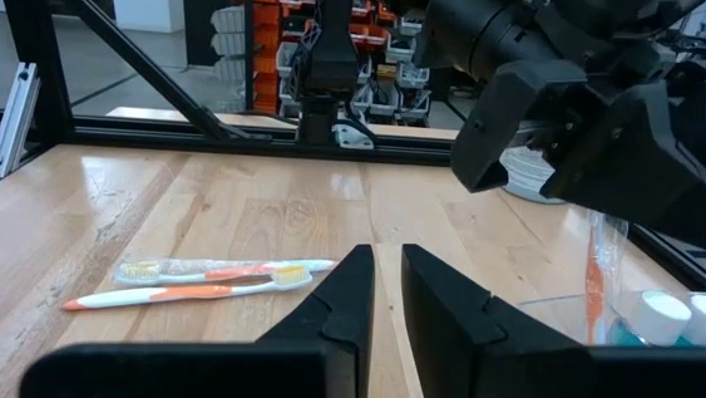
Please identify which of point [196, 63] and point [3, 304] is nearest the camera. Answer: Point [3, 304].
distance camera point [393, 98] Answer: Approximately 87.1 inches.
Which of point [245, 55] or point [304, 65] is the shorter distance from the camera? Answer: Point [304, 65].
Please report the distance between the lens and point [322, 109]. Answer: Approximately 22.5 inches.
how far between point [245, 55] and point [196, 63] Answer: Approximately 59.2 inches.
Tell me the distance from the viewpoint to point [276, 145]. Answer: Approximately 22.7 inches.
